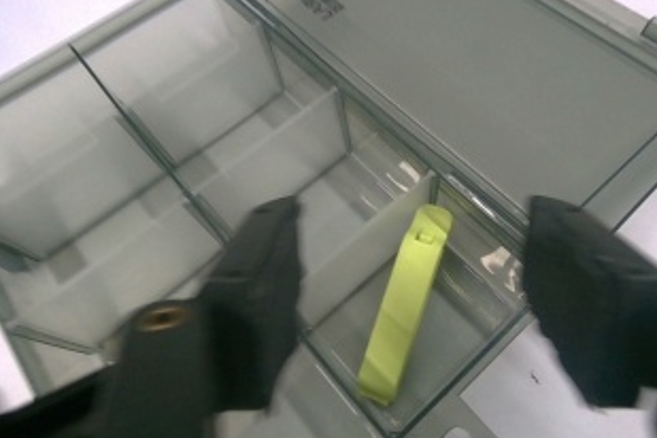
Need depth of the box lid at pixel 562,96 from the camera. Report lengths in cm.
Approx. 20.2 centimetres.
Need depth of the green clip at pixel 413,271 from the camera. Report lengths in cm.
Approx. 14.8 centimetres.
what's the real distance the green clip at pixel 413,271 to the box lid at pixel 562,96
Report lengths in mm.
Approx. 112 millimetres.
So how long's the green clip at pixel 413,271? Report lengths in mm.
Approx. 65 millimetres.
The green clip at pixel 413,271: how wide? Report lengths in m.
Approx. 0.013 metres.
